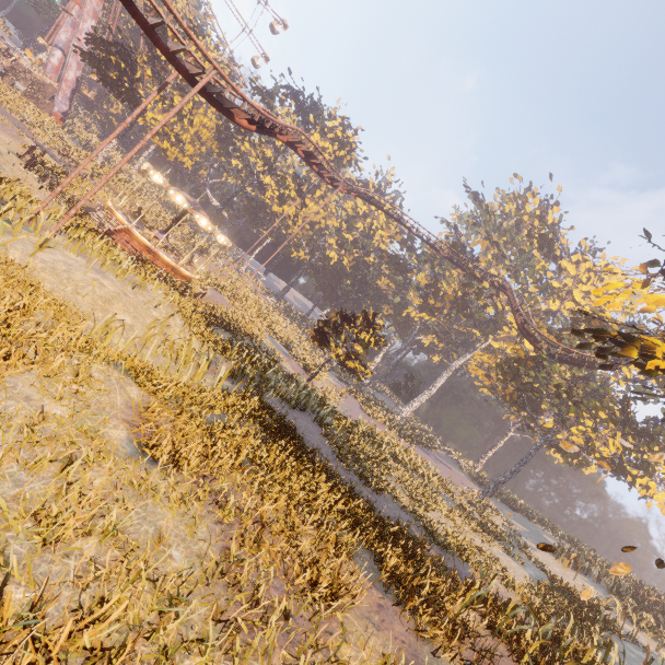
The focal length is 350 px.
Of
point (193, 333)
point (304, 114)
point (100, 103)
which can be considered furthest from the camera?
point (100, 103)

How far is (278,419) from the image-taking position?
1189 cm

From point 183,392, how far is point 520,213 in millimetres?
56107

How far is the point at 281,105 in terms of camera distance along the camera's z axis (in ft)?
165

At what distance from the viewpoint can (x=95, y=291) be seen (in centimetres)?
1312

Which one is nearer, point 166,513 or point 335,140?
point 166,513

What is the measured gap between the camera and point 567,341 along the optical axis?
2902cm

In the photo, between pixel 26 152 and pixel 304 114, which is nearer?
pixel 26 152

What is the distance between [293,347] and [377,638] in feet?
99.6

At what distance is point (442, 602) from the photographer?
7.25m

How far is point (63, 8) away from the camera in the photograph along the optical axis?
3910 cm

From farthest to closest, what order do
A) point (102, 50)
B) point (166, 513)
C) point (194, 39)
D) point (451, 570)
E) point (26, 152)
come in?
1. point (102, 50)
2. point (26, 152)
3. point (194, 39)
4. point (451, 570)
5. point (166, 513)

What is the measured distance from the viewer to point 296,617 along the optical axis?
4.92 metres

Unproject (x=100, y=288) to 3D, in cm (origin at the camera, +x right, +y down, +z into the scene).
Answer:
(-889, -171, 1340)

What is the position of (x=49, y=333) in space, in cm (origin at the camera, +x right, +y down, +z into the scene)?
(-571, 0, 710)

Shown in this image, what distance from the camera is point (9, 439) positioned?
500cm

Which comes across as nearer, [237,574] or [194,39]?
[237,574]

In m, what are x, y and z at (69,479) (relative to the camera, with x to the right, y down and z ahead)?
(-3.47, 1.94, 4.67)

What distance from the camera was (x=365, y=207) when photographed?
2839 inches

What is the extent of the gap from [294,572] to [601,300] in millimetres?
9375

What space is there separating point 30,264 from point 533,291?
159 ft

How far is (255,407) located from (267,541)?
6.03m

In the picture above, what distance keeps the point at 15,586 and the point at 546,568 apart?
2377cm
